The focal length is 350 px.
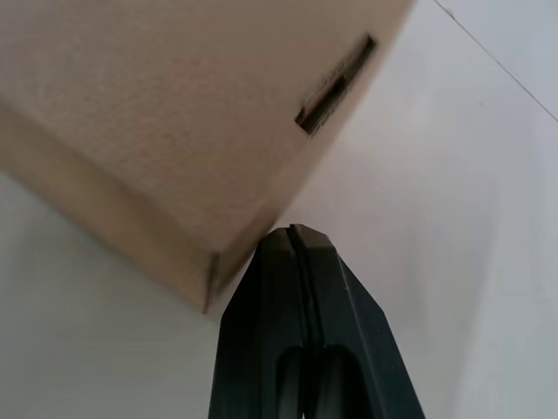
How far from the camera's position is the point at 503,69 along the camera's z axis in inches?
7.90

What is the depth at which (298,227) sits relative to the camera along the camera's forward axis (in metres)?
0.07

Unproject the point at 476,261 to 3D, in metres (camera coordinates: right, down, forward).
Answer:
(0.079, 0.020, 0.133)

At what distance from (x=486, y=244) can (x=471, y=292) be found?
2.4 cm

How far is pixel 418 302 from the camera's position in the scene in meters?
0.12

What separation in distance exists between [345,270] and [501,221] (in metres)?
0.11

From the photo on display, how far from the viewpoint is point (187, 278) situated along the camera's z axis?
2.73 inches

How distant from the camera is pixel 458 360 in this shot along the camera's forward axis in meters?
0.11

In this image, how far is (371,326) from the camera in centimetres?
6.0

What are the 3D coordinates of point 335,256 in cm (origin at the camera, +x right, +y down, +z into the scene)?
(1.3, 1.0, 7.0)

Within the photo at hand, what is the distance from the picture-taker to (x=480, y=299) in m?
0.13

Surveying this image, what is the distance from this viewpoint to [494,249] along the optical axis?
13.8 cm

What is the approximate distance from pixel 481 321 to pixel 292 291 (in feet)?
0.31

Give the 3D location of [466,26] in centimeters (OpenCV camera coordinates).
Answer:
(11.8, -11.1, 20.8)

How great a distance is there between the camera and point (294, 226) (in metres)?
0.07
